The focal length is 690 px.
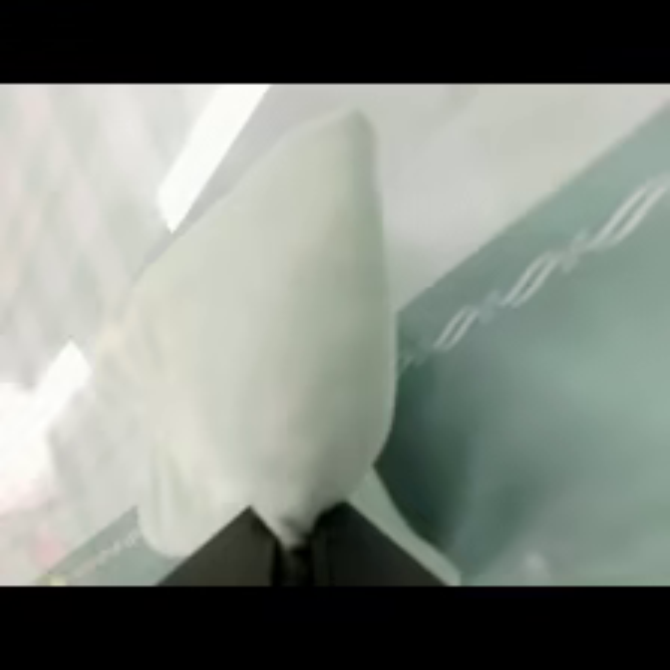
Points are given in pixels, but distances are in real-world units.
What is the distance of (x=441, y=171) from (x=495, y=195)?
0.068 feet

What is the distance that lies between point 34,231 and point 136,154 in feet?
0.53

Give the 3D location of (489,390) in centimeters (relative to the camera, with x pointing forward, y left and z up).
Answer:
(24.3, -7.0, -0.6)

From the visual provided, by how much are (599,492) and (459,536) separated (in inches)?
2.56

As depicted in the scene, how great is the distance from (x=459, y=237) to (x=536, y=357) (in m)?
0.05

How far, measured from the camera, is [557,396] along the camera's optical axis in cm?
22.4

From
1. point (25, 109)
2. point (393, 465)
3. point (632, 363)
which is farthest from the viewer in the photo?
point (25, 109)

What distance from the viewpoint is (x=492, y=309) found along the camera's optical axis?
0.762 feet

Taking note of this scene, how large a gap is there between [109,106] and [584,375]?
0.891ft

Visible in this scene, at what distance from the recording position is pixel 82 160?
1.300 feet

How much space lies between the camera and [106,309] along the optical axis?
434 millimetres

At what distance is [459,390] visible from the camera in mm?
253

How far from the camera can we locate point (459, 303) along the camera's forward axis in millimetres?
241

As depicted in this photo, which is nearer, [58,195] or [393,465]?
[393,465]

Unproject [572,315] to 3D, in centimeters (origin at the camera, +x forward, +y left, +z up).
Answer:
(21.2, -8.7, 1.8)

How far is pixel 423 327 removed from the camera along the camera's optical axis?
257 millimetres

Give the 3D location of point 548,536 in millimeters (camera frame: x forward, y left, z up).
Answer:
(241, -91, -58)

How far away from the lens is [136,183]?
0.36m

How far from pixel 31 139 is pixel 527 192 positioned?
1.135 feet

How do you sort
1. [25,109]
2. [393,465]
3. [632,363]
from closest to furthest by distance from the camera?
[632,363] → [393,465] → [25,109]

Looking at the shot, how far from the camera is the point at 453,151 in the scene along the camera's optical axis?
21.8 centimetres

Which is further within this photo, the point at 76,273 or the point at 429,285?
the point at 76,273

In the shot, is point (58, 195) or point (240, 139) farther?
point (58, 195)
